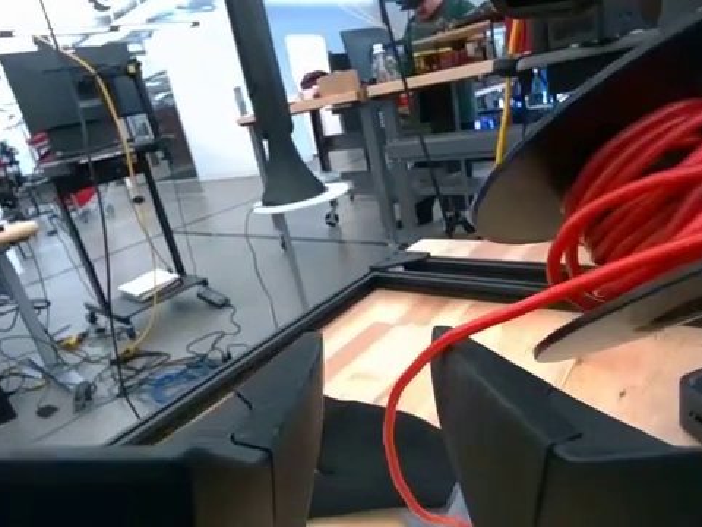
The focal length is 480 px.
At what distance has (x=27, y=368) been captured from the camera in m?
2.305

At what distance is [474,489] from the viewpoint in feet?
0.272

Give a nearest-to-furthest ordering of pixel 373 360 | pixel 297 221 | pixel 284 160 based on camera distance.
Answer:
pixel 373 360 → pixel 284 160 → pixel 297 221

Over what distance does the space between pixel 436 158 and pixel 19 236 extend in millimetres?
1938

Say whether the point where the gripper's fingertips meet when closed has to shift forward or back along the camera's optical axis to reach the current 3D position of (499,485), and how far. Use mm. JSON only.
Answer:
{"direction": "back", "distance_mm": 36}

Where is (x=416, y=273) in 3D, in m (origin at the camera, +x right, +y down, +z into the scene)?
(0.083, 0.012, 0.608)

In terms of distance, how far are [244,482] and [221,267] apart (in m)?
3.505

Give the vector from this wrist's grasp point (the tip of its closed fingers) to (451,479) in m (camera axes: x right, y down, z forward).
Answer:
(0.053, 0.112, 0.179)

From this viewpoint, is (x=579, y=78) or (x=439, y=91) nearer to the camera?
(x=579, y=78)

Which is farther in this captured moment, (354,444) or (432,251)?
(432,251)

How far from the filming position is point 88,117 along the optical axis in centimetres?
232.1

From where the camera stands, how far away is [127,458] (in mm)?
34

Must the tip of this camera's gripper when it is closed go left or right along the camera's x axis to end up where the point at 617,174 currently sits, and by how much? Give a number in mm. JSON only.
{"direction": "right", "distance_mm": 42}

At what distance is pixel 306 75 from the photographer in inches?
112.01

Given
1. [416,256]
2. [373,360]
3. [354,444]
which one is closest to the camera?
[354,444]

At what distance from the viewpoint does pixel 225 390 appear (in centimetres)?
46.3

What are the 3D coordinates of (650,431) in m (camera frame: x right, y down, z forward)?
(0.198, 0.111, 0.313)

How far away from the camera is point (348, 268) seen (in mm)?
2935

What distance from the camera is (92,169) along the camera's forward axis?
240.4 cm

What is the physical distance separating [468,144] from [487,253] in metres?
1.780

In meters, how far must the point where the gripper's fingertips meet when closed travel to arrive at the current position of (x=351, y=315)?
0.466

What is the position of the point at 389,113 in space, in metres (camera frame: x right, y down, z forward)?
(0.202, -0.787, 2.499)

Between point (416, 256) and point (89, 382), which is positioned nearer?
point (416, 256)

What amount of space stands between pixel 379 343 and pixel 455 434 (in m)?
0.408

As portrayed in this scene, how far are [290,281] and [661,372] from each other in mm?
2610

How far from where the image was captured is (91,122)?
233.5 cm

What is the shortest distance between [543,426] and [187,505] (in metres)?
0.047
